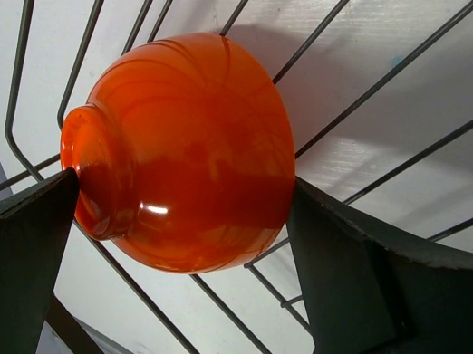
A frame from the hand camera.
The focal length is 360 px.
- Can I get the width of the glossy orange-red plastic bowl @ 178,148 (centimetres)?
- About 8.3 cm.
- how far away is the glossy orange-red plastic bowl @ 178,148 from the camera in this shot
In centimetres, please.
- About 11.7 cm.
